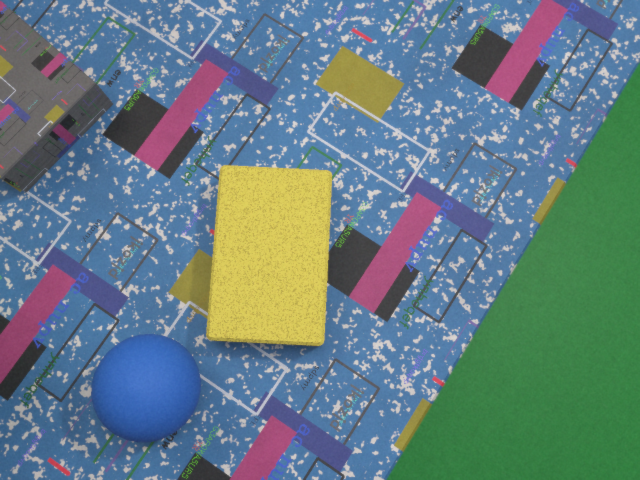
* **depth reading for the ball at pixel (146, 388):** 335 mm
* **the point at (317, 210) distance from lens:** 389 mm
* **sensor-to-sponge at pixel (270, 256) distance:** 384 mm
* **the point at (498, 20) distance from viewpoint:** 444 mm
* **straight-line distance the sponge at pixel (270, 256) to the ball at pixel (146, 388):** 108 mm
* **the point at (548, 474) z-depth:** 1111 mm
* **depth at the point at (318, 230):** 387 mm
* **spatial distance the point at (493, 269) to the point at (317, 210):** 127 mm
